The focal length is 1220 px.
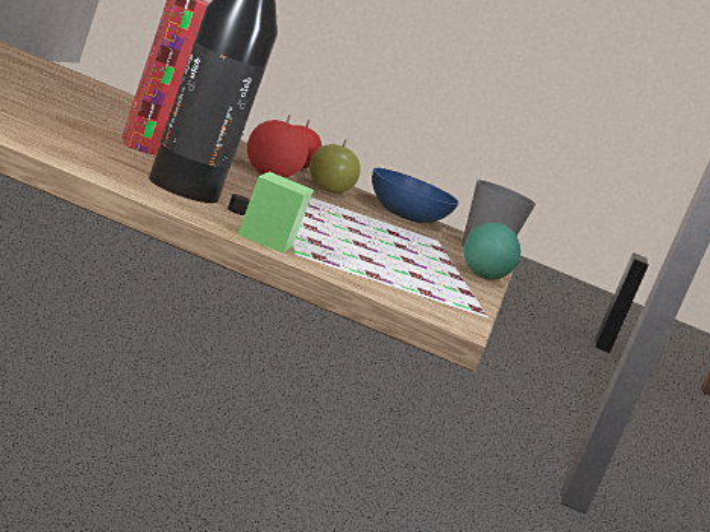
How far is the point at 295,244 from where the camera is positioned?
124.1 centimetres

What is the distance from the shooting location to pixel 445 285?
4.304 feet

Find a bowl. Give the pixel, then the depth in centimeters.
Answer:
(408, 200), 154.9 centimeters

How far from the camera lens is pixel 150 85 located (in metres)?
1.368

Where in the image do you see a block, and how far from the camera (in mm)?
[275, 212], 1186 mm

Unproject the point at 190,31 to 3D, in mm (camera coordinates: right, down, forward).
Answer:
(-180, -259, 1360)

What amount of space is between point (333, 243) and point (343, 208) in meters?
0.203

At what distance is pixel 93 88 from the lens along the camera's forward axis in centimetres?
164.6

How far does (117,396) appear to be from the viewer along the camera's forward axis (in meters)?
2.662

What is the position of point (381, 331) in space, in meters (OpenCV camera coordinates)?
(0.025, 0.062, 1.162)

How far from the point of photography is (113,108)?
156.8cm

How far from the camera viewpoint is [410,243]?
145.4 centimetres

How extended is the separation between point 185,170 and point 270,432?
1.589 meters

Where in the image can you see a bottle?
(222, 76)

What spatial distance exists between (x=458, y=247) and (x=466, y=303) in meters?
0.275

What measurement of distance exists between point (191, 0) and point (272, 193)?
11.51 inches

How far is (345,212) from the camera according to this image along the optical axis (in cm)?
148.1
